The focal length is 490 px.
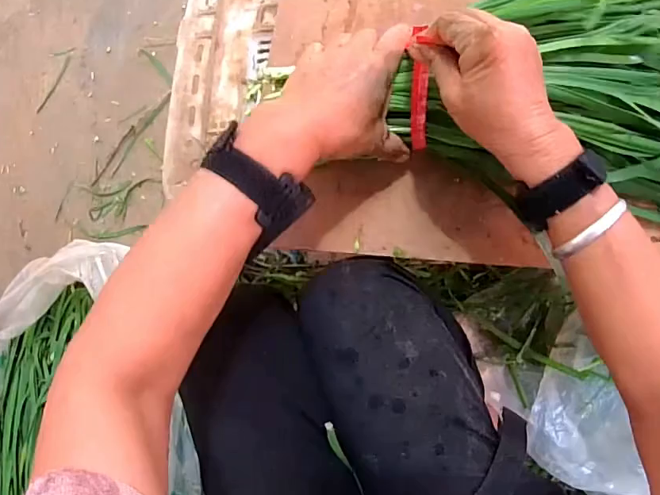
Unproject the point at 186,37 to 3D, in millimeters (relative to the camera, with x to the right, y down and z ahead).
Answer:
(-157, -215, 462)

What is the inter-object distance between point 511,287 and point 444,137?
1.301 ft

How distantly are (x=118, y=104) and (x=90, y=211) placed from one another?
0.21 metres

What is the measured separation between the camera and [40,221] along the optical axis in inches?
34.30

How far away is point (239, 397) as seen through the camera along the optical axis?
0.38 metres

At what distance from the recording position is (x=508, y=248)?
1.284ft

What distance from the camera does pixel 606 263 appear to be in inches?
9.89

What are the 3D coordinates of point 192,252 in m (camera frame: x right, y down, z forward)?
(-0.076, 0.003, 0.261)

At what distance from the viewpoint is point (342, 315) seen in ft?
1.28

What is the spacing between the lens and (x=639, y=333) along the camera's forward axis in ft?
0.79

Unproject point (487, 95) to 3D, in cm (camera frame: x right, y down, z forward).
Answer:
(8.9, -8.9, 26.3)

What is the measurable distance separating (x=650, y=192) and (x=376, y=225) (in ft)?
0.79

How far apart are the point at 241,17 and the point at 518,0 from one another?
27.3cm

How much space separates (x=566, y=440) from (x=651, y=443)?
38.4 centimetres

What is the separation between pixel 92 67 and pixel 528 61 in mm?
912

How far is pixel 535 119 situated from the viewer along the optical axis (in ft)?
0.85

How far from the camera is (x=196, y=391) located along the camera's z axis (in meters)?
0.39

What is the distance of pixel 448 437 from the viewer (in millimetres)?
358
